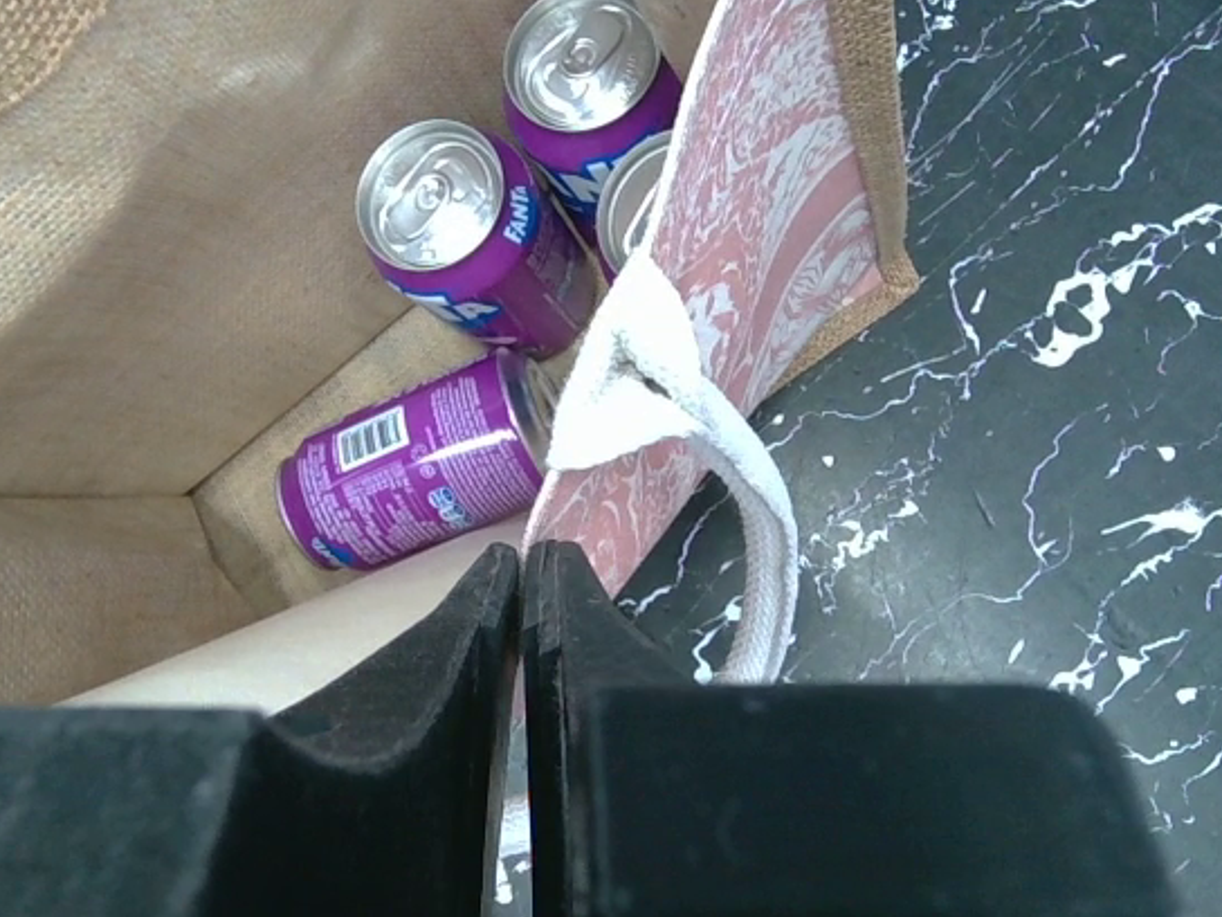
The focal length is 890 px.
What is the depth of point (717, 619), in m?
0.37
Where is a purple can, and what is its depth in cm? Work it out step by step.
Position in the image: (441, 461)
Opposite edges: (395, 401), (453, 532)
Size in the image = √((453 - 395)² + (532 - 401)²) = 143 px
Real size ≈ 5.7 cm
Distance from the camera = focal length × real size / size in the image = 890 × 5.7 / 143 = 35.5 cm
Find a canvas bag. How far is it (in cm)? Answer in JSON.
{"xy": [120, 293], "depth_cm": 29.1}
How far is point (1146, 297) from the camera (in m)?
0.35
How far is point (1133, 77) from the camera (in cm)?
35.8
